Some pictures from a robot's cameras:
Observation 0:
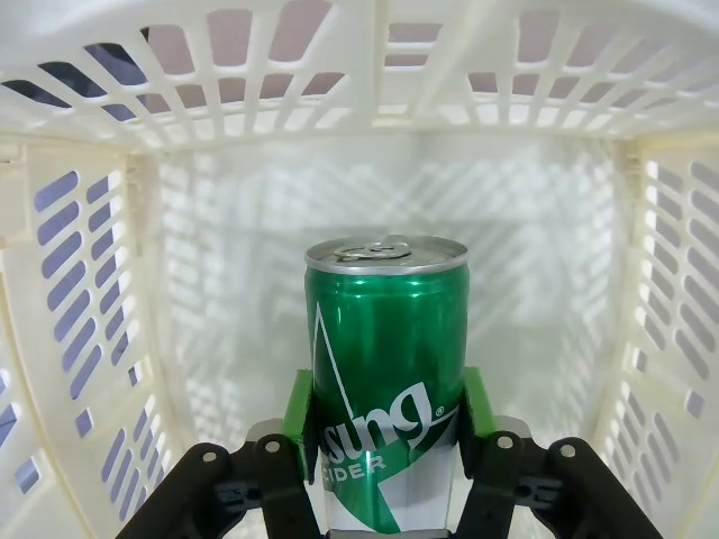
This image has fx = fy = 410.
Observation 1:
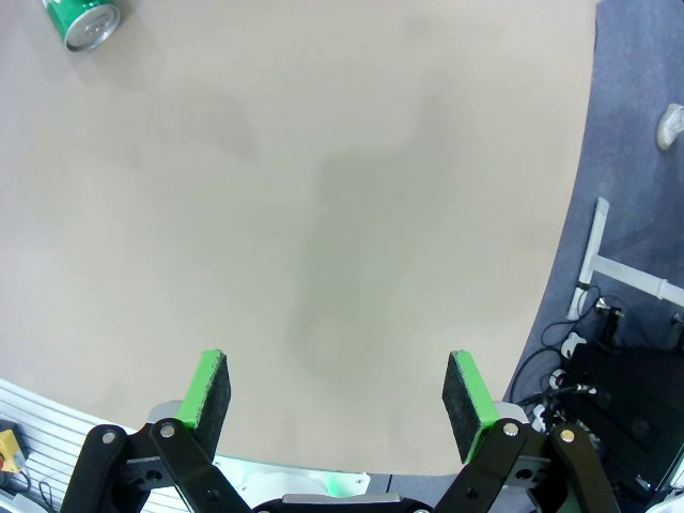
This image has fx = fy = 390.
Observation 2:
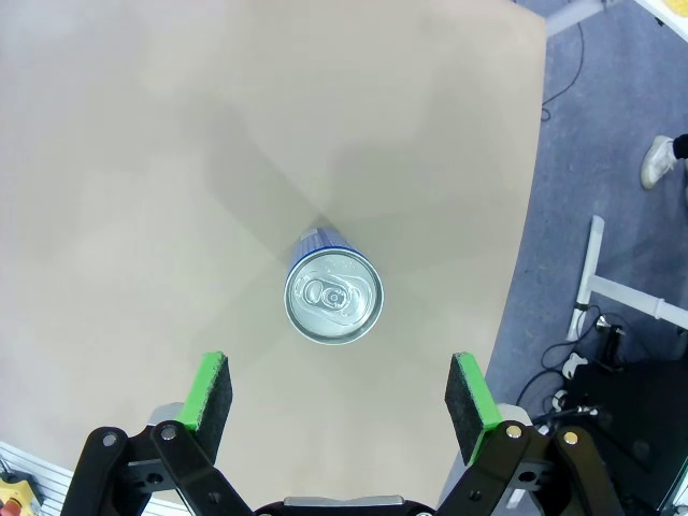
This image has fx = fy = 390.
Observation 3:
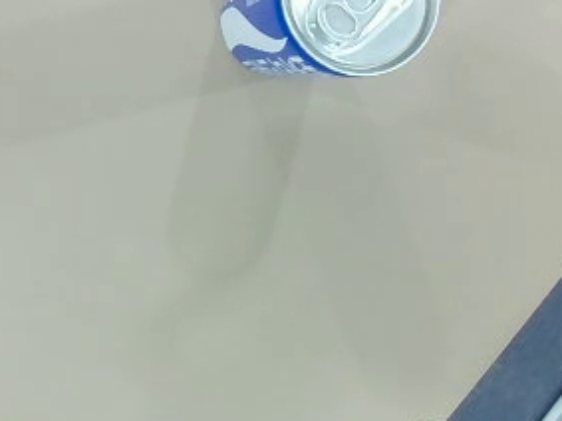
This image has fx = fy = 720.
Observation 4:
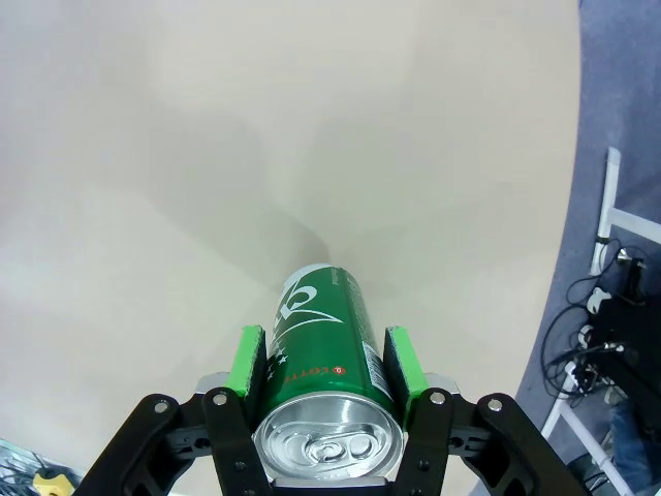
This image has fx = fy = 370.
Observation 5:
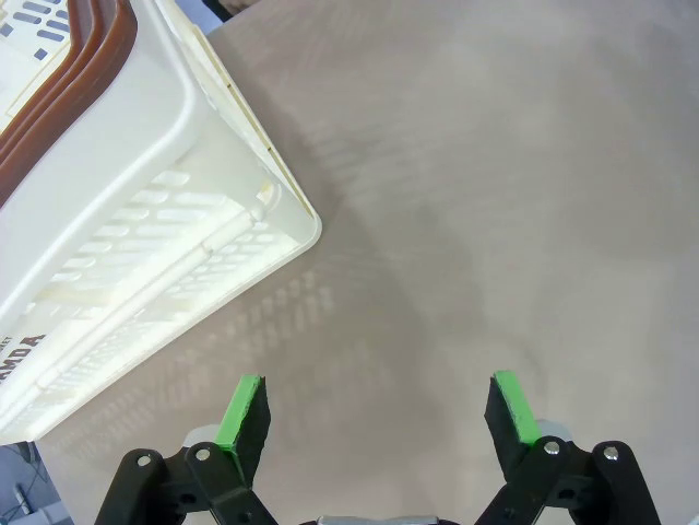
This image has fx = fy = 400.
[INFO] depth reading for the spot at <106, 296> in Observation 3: 35.3 cm
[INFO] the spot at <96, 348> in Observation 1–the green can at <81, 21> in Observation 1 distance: 28.5 cm
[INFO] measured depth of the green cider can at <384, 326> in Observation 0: 10.9 cm
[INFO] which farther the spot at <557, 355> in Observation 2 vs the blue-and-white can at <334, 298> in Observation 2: the spot at <557, 355> in Observation 2
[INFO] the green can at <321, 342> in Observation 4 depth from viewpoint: 12.7 cm
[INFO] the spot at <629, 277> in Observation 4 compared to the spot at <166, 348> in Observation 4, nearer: the spot at <166, 348> in Observation 4
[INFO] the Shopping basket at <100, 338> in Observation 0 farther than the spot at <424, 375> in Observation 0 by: 2.4 cm
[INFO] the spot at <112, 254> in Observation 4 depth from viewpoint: 25.6 cm
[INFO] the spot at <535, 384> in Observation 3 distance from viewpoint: 150.6 cm
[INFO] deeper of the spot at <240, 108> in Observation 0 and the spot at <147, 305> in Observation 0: the spot at <147, 305> in Observation 0
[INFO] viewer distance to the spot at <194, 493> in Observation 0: 8.2 cm
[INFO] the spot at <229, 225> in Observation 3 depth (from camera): 36.0 cm
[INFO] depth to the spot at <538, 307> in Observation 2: 136.4 cm
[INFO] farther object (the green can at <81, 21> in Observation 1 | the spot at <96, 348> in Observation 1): the spot at <96, 348> in Observation 1
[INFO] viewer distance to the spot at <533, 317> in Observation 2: 136.9 cm
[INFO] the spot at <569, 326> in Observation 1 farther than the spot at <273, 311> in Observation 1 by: 110.5 cm
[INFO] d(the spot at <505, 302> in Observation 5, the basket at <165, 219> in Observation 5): 20.0 cm
